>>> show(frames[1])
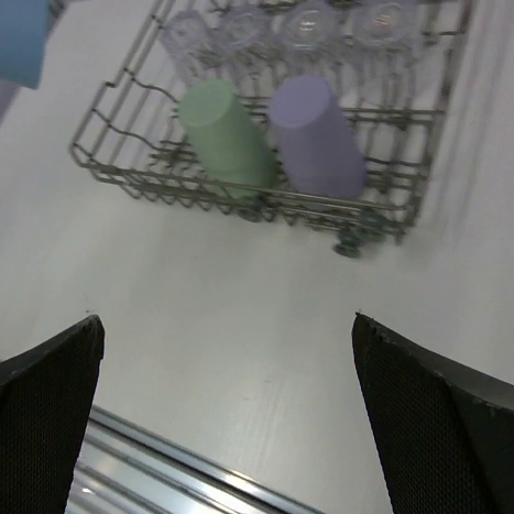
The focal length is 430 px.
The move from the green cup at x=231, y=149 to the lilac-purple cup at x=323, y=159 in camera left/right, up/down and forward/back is 9 centimeters right, 2 centimeters down and 4 centimeters back.
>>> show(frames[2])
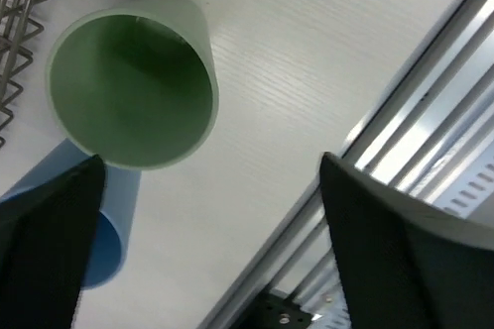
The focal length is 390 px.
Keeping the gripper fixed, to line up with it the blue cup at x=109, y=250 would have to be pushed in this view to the right.
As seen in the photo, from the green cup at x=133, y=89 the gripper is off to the right.
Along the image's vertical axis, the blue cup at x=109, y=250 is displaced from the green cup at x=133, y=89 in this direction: down.
